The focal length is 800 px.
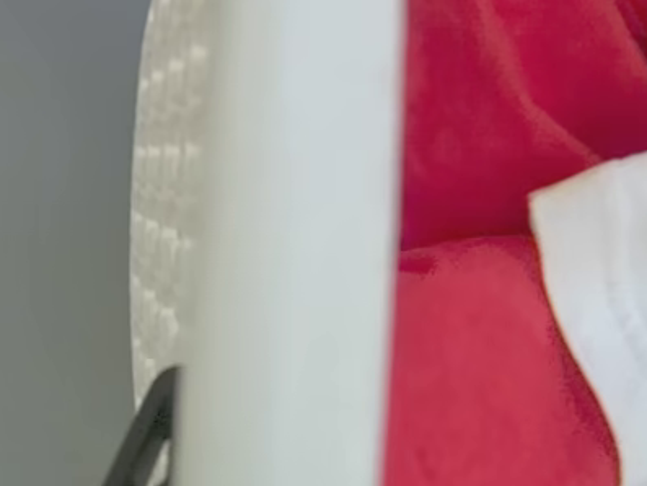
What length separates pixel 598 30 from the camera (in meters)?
0.176

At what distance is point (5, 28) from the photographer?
218 millimetres

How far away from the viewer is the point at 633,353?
160 mm

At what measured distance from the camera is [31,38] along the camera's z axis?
0.220 meters
